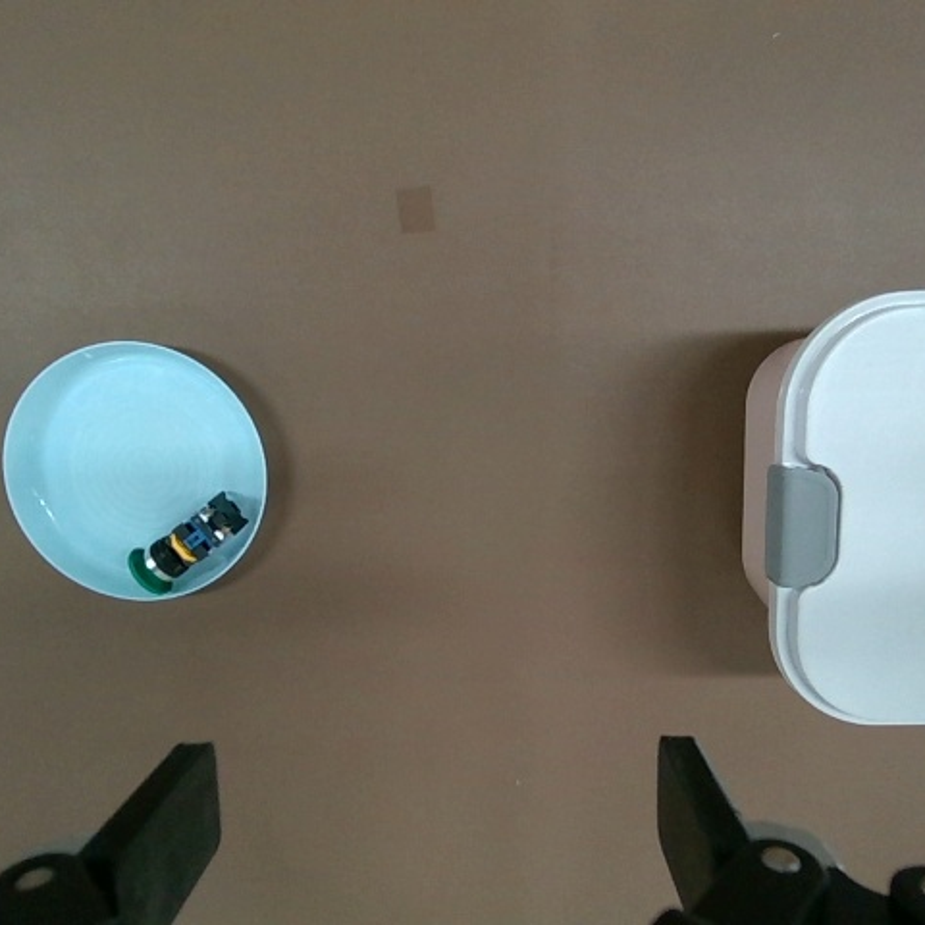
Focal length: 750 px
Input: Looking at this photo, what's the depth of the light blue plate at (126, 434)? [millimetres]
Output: around 530 millimetres
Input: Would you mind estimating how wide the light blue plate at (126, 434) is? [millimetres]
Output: around 184 millimetres
